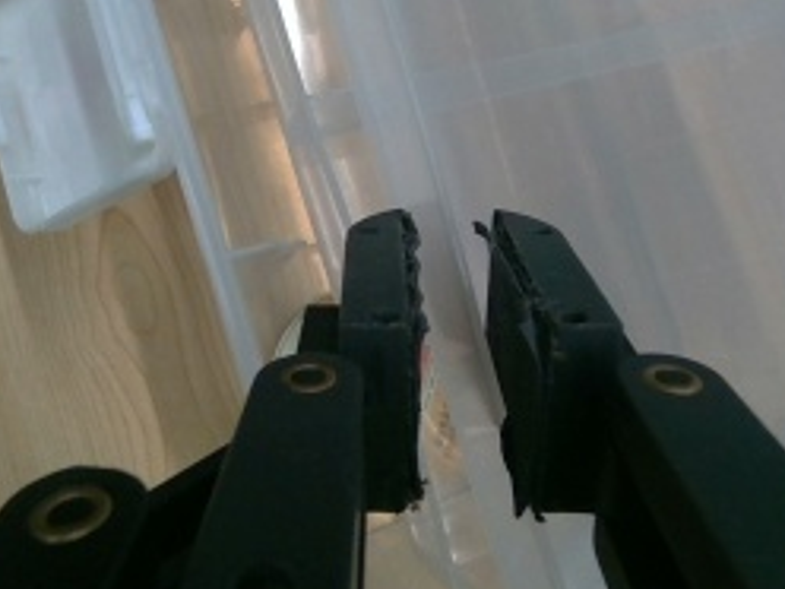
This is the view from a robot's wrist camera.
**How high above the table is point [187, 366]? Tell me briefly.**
Its height is 0.0 cm.

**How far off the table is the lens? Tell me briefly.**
The camera is at 24.5 cm.

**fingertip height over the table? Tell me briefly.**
The tips are 14.1 cm up.

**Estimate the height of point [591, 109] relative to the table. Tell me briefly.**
It's 8.0 cm up.

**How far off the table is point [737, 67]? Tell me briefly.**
It's 8.6 cm up.

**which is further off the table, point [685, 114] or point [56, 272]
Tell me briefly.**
It's point [685, 114].

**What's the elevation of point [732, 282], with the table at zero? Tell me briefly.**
It's 7.7 cm up.

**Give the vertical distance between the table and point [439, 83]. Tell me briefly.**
It's 8.1 cm up.

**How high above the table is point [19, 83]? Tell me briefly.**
Its height is 5.6 cm.

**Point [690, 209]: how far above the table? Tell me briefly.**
It's 8.0 cm up.

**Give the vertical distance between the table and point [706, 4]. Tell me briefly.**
It's 8.7 cm up.

